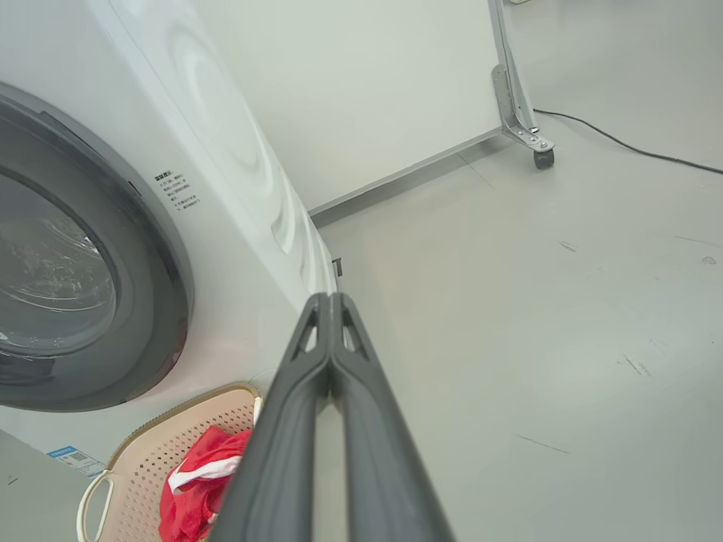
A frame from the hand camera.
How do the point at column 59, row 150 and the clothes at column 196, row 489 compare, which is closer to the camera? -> The point at column 59, row 150, I think.
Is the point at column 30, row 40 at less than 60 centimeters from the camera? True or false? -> True
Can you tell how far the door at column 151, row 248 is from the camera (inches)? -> The door at column 151, row 248 sits about 14.0 inches away.
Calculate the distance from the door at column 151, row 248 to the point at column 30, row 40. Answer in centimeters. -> About 20.2 centimeters, straight-line.
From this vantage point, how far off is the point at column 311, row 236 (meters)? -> 0.779 meters or so.
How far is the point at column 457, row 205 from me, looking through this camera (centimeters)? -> That's 95.1 centimeters.
